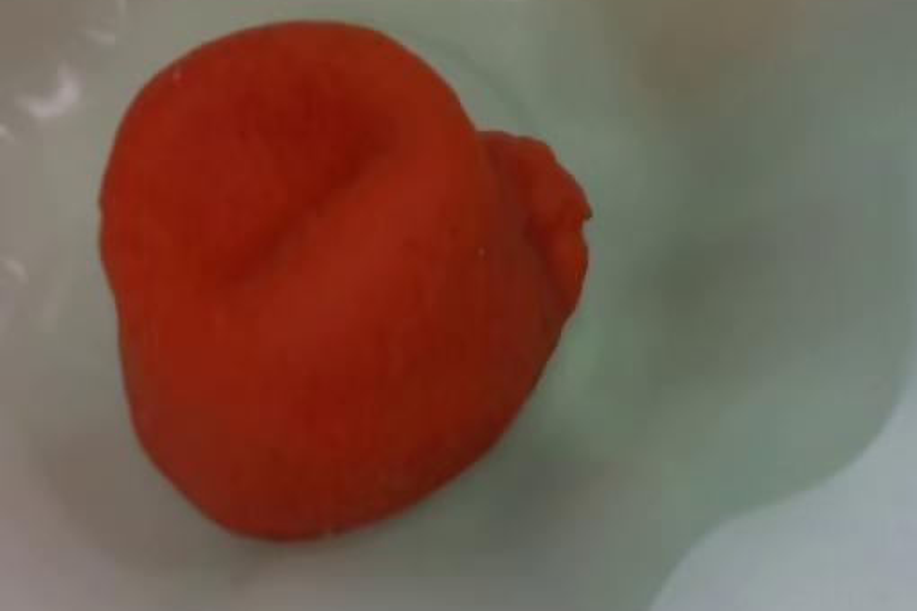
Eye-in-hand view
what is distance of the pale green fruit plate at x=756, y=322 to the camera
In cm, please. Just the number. 19.6
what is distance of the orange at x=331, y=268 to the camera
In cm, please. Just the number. 15.6
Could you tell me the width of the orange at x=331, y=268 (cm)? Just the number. 7.1
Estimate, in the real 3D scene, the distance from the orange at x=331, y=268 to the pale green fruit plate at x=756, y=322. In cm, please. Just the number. 7.9
